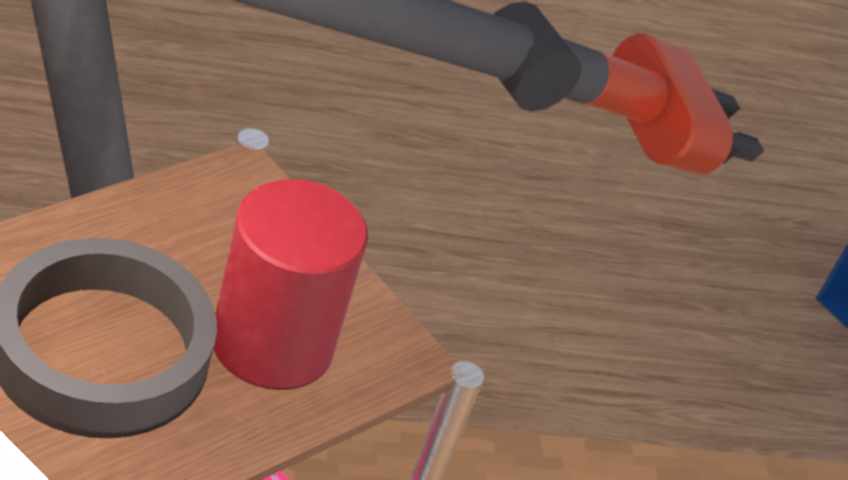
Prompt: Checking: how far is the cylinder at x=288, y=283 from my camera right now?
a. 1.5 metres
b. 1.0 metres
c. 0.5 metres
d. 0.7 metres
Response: d

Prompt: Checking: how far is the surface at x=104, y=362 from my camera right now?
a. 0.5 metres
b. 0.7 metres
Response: b

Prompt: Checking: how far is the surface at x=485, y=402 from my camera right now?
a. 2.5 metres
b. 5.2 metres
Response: a

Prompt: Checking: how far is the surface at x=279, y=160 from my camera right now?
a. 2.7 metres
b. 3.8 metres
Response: a

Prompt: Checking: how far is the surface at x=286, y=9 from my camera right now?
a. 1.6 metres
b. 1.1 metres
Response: b

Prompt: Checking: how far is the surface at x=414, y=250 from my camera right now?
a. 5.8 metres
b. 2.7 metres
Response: b

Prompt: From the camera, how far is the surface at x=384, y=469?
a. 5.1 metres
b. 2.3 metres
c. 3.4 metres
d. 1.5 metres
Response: d

